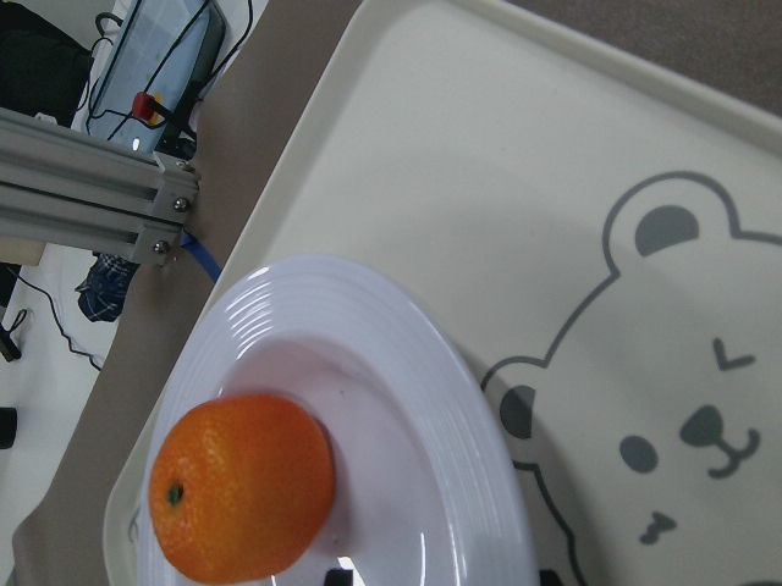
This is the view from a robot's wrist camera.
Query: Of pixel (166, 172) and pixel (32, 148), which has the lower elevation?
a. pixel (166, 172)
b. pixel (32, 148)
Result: a
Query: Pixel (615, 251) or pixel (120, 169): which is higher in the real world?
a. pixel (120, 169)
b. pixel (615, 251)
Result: a
